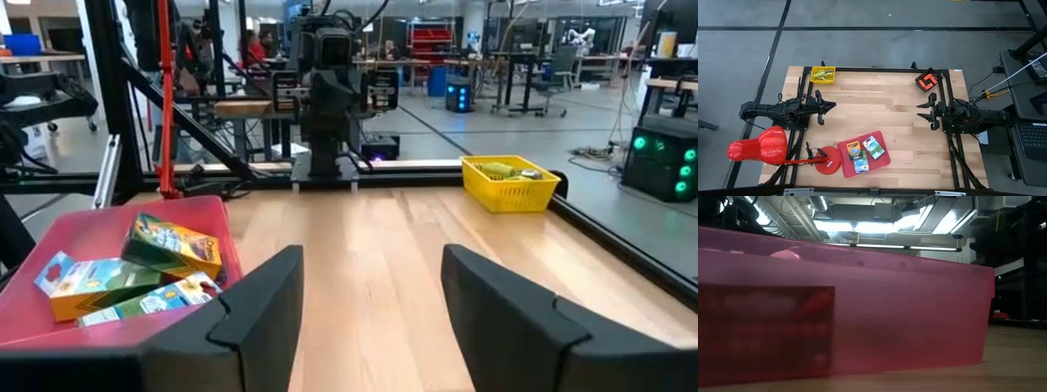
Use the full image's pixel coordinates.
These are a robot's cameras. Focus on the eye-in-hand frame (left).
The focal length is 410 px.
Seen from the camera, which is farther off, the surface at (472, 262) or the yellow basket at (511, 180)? The yellow basket at (511, 180).
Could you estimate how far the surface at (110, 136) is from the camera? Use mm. About 702 millimeters.
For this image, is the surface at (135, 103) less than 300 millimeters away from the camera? Nope.
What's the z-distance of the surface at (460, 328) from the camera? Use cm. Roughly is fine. About 9 centimeters.
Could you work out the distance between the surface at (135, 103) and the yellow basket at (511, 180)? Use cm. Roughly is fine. About 65 centimeters.
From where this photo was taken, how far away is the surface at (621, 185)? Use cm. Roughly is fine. About 340 centimeters.
